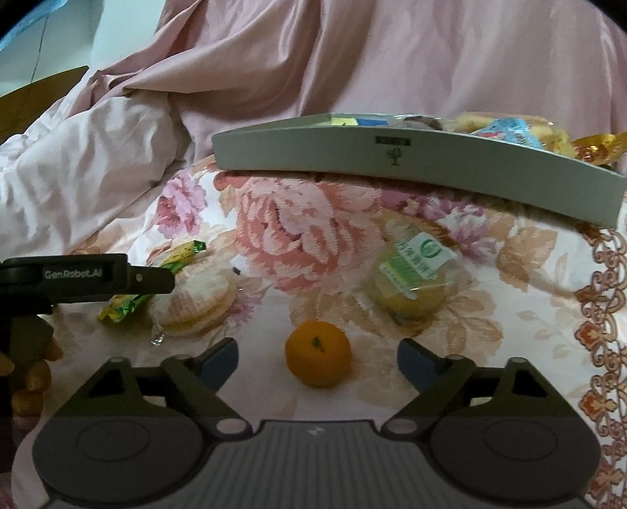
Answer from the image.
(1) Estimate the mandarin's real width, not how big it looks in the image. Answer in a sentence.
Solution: The width across the mandarin works out to 0.036 m.
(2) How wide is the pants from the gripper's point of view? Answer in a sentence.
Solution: I don't see the pants anywhere in the frame.
